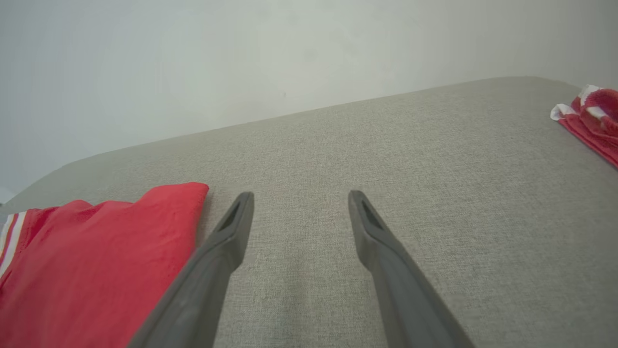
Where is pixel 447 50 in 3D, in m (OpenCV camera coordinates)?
(0.300, -0.308, 0.508)

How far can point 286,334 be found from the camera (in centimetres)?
14.0

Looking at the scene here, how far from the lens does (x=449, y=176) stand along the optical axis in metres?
0.209

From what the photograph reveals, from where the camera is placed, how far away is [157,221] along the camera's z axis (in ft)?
0.647

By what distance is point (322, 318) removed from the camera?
0.467ft

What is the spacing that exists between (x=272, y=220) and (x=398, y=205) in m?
0.108

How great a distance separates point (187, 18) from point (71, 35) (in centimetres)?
29.9

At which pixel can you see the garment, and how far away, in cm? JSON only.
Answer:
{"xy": [97, 256], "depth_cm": 17.6}

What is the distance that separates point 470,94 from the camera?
340 mm

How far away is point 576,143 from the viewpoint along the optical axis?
0.695ft

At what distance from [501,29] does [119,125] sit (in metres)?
0.962

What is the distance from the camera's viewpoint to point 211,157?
12.98 inches

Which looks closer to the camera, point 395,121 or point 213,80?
point 395,121

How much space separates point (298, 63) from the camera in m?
0.546

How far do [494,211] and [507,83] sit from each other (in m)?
0.316

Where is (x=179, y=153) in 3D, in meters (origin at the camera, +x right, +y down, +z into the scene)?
(-0.201, -0.059, 0.364)

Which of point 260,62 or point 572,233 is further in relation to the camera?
point 260,62

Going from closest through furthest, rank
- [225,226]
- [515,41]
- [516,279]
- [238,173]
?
[225,226], [516,279], [238,173], [515,41]
